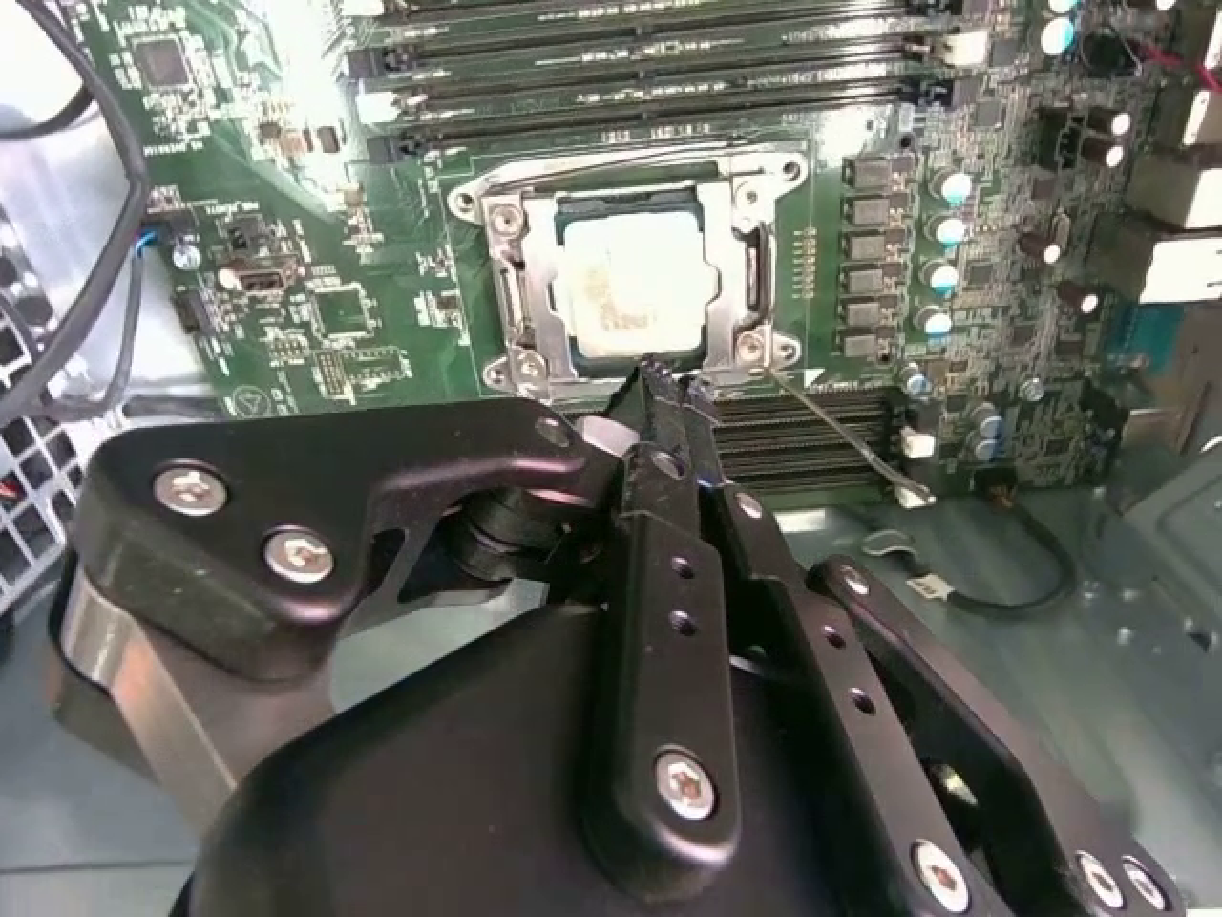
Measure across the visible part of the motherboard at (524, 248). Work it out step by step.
Actual size: about 28.2 cm
Endpoints: (159, 248), (1161, 248)
Apparent size = 1161 - 159 = 1002 px
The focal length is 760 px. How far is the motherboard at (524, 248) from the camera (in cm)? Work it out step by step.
Depth = focal length * actual size / apparent size = 760 * 28.2 / 1002 = 21.4 cm
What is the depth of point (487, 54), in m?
0.196
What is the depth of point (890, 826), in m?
0.067
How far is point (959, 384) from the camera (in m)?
0.249
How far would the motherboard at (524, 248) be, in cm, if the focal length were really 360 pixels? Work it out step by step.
Depth = focal length * actual size / apparent size = 360 * 28.2 / 1002 = 10.1 cm
